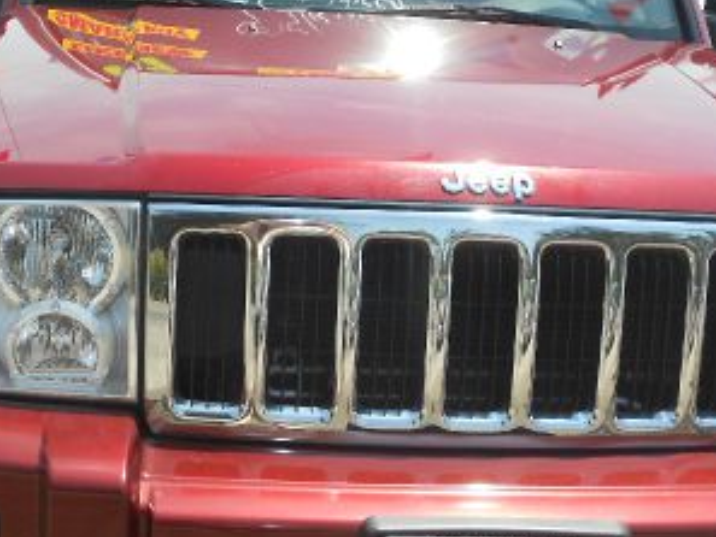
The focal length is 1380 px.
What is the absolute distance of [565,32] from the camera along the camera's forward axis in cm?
325

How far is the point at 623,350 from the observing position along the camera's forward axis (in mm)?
2265

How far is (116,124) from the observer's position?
7.40 ft

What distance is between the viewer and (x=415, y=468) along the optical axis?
215 cm

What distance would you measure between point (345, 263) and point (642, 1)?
1714mm

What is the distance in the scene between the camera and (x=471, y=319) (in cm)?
220

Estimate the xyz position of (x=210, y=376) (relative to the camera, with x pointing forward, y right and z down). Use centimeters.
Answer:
(217, -23, 17)

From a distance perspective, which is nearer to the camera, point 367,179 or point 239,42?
point 367,179

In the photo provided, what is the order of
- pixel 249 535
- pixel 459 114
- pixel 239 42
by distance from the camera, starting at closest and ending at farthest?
pixel 249 535 < pixel 459 114 < pixel 239 42

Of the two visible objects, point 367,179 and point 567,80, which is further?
point 567,80

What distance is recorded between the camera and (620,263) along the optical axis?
7.17 feet

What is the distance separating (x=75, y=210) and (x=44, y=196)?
2.1 inches

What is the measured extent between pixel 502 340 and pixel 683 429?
1.11ft

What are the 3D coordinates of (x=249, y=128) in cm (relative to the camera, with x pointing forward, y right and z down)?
(222, -18, -23)

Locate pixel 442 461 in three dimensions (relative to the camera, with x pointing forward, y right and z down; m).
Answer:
(2.18, 0.13, 0.30)

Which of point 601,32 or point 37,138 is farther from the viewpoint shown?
point 601,32

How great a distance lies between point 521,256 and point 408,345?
9.0 inches

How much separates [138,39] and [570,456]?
1.28 meters

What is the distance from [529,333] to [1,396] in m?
0.83

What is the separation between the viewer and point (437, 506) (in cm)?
206

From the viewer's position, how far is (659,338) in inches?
88.9

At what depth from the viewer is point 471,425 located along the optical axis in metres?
2.22

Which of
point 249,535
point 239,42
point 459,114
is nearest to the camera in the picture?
point 249,535
